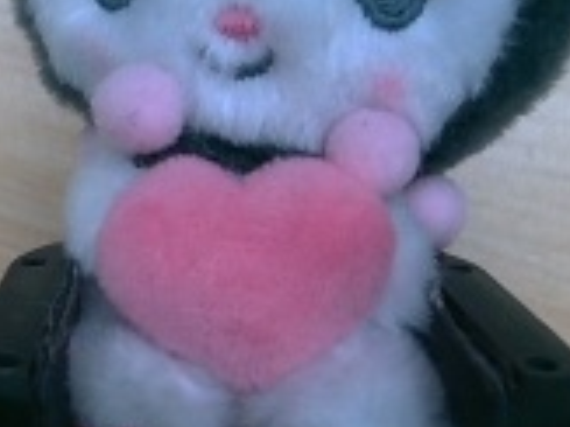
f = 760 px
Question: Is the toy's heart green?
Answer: No, it's pink

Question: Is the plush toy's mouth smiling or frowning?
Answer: Smiling

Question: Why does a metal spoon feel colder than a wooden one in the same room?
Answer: Metal conducts heat away from your hand faster than wood does.

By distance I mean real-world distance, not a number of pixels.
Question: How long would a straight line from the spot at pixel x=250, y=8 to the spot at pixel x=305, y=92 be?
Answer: 0.9 cm

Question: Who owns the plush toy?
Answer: Can't tell from the photo

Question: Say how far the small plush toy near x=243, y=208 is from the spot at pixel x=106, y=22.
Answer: 2.3 cm

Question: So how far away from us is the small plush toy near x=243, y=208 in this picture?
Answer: 6.6 cm

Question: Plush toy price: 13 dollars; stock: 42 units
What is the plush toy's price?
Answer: 13 dollars

